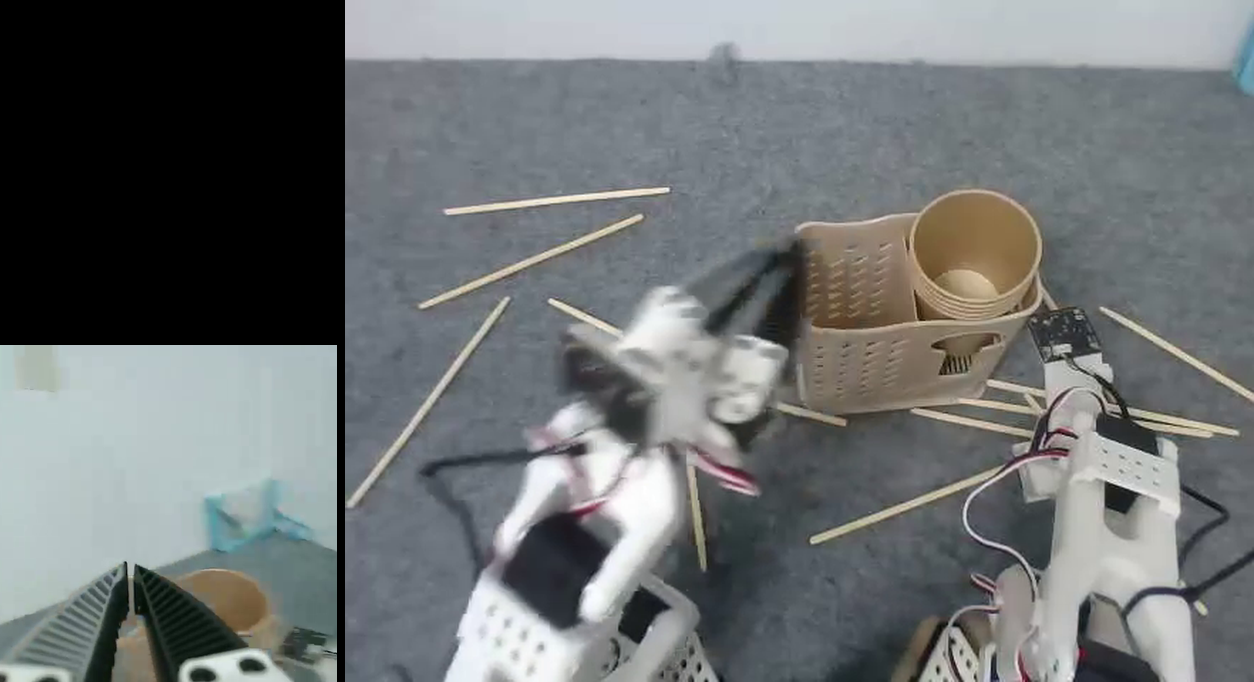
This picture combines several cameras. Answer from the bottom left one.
Along the viewing direction, how far away is pixel 187,403?
Answer: About 53.8cm
Of pixel 104,465 and pixel 223,408, which sits deeper in the scene?
Answer: Pixel 223,408
Please compute the straight-line distance between pixel 187,403 and pixel 17,541.
Answer: About 34.8cm
I'd like the distance from the camera to pixel 124,366.
Answer: About 45.6cm
How far is pixel 124,366 away from pixel 15,588?
Answer: About 36.7cm
